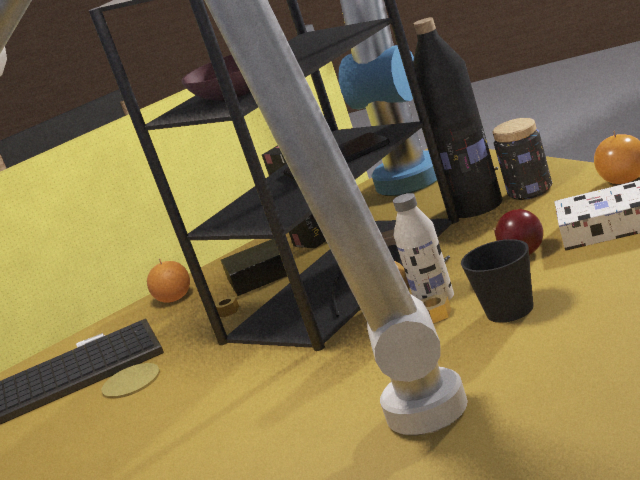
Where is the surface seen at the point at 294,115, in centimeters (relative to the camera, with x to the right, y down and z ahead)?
(-2.5, -12.4, 113.1)

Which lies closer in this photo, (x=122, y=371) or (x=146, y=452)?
(x=146, y=452)

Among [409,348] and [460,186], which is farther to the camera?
[460,186]

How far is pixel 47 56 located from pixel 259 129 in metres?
3.600

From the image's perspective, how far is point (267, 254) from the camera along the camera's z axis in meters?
1.804

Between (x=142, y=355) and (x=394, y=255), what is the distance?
0.405 meters

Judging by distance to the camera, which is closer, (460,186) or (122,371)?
(122,371)

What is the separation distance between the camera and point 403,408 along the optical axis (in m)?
1.243

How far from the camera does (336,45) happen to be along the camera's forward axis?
161.4 centimetres

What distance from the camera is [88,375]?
1649 mm

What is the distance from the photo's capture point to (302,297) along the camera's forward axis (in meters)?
1.492

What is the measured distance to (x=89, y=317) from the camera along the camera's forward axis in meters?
2.214

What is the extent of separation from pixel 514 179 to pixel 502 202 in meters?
0.050

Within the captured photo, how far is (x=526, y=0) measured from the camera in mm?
5068

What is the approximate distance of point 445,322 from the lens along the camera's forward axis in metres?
1.480

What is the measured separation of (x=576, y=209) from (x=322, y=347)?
0.405m

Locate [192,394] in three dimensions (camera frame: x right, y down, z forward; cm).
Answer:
(-17.1, 20.7, 151.8)
